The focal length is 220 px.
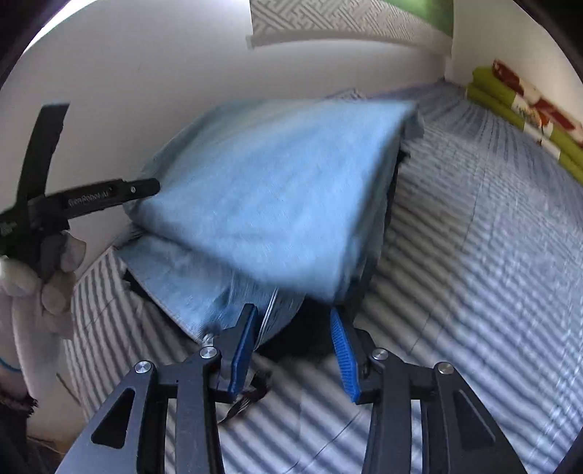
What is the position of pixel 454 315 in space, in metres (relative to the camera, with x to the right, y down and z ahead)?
(0.153, 0.060, 0.165)

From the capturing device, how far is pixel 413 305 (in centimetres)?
17.9

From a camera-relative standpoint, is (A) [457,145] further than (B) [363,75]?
No

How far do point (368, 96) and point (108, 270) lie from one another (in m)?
0.752

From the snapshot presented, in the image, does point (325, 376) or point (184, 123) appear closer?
point (325, 376)

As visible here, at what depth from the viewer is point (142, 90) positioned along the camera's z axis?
0.210 meters

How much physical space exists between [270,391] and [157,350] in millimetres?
121

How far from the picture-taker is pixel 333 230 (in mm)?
103

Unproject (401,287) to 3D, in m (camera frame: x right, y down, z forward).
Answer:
(0.102, 0.034, 0.191)

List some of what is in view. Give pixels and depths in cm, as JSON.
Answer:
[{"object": "striped bedsheet", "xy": [474, 274], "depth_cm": 18.3}]

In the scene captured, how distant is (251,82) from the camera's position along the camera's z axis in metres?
0.323

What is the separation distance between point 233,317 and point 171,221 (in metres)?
0.089

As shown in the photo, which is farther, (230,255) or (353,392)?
(230,255)

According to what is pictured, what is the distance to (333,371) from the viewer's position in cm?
15.7

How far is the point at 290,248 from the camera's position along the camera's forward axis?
0.108m

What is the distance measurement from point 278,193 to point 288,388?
14.4 cm

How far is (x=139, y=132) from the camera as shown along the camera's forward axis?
9.81 inches

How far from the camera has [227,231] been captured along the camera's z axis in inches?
5.00
